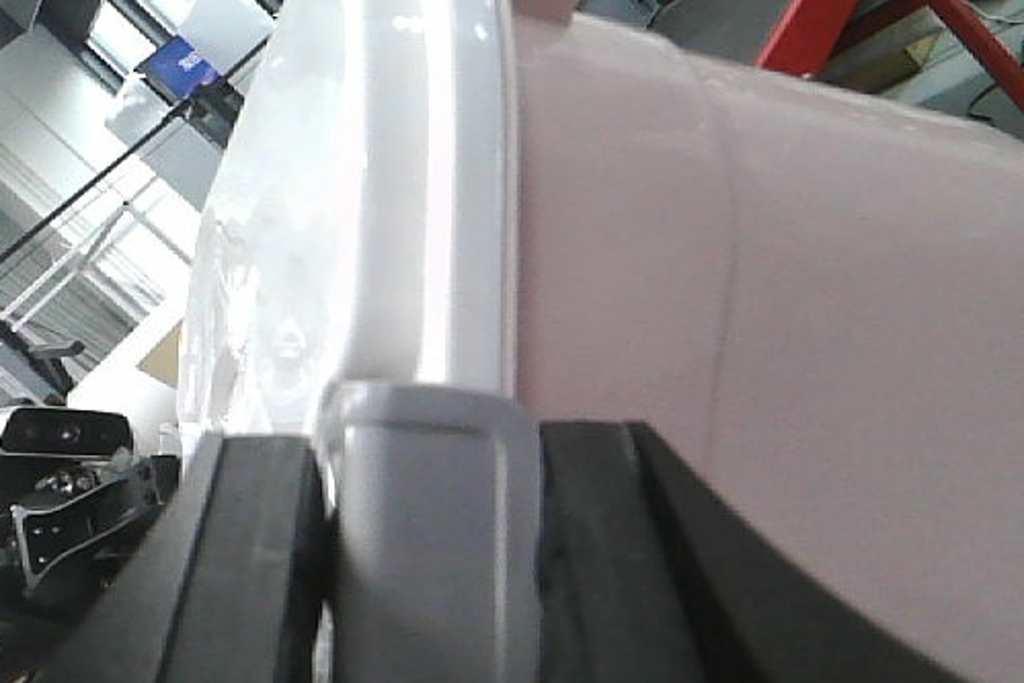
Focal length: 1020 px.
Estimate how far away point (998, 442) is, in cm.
16.0
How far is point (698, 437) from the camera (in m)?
0.131
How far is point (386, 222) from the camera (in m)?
0.114
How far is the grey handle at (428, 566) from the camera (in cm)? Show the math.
Physical size ≈ 1.9 cm
Opposite edges: (335, 566), (536, 566)
Apparent size = 536 - 335 = 201 px
Depth = focal length · physical size / apparent size = 1020 · 1.9 / 201 = 9.6 cm
